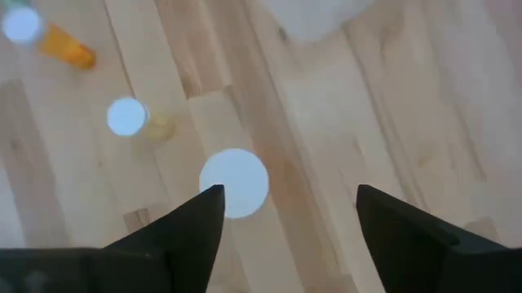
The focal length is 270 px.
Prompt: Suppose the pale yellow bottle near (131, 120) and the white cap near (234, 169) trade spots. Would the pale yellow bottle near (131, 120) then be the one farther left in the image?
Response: no

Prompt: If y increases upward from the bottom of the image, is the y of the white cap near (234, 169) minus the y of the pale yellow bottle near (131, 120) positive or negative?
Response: negative

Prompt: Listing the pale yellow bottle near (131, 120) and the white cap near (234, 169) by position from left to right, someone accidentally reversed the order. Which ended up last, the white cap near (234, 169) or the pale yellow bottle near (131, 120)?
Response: the pale yellow bottle

